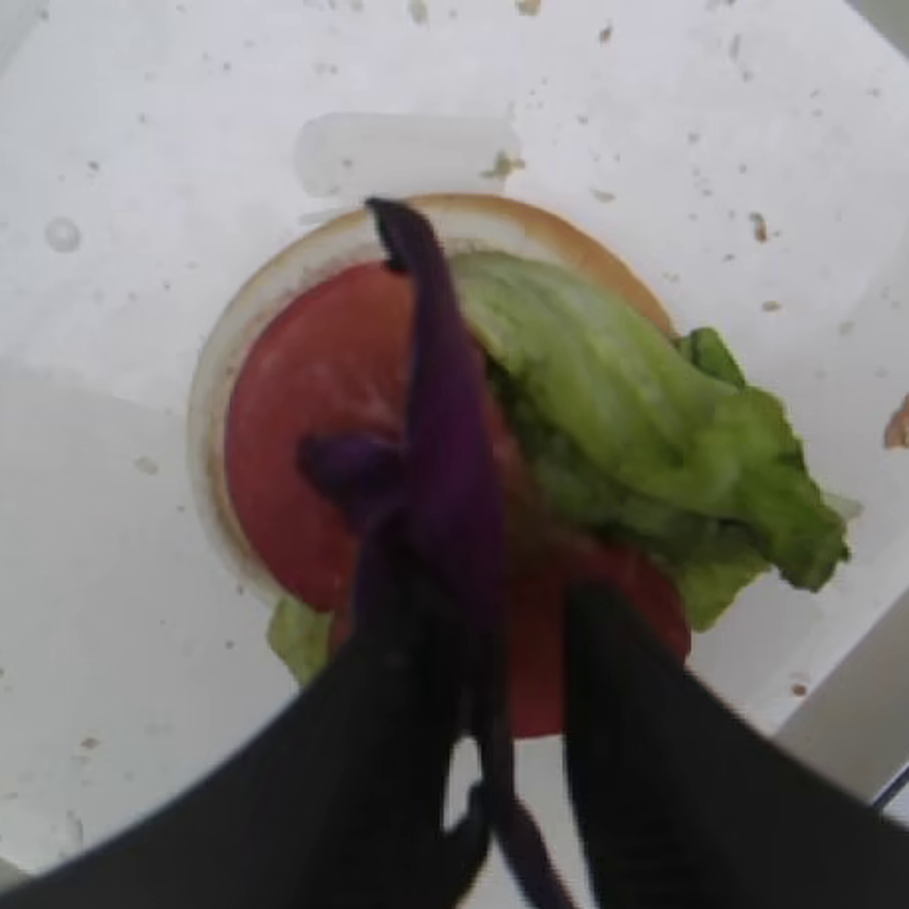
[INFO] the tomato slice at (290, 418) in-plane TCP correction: Left: 33 mm, up: 17 mm
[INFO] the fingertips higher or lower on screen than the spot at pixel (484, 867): Higher
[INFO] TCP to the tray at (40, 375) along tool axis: 66 mm
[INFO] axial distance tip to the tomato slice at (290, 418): 39 mm
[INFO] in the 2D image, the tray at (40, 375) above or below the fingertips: Above
